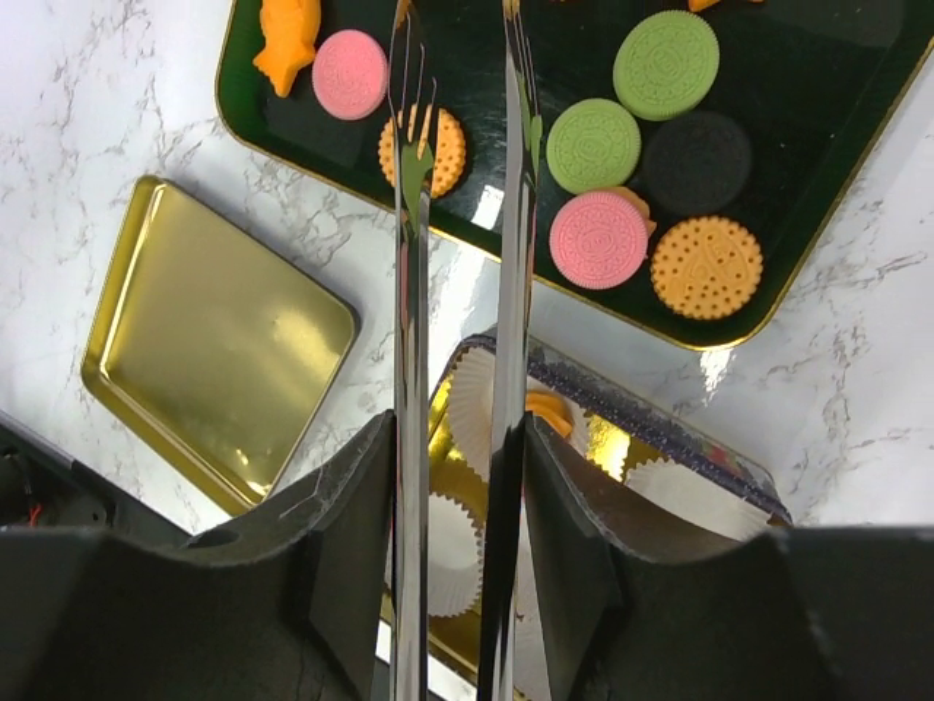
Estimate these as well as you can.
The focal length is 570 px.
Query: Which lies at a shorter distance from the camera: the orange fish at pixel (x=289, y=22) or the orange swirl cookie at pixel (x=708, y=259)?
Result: The orange swirl cookie.
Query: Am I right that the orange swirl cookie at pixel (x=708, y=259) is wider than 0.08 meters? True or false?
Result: False.
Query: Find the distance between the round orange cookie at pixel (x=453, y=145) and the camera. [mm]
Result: 288 millimeters.
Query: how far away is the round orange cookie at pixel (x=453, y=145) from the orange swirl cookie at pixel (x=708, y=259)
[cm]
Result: 13.6 centimeters.
